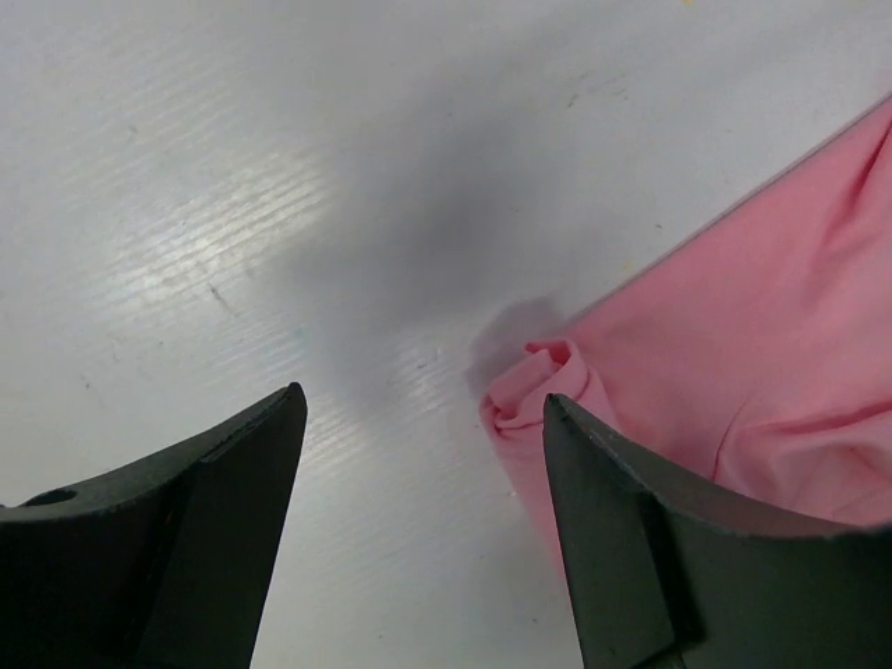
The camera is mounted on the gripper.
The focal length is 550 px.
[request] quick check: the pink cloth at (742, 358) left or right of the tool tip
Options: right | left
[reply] right
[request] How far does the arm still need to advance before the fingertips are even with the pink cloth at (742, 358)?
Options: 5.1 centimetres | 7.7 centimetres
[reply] 7.7 centimetres
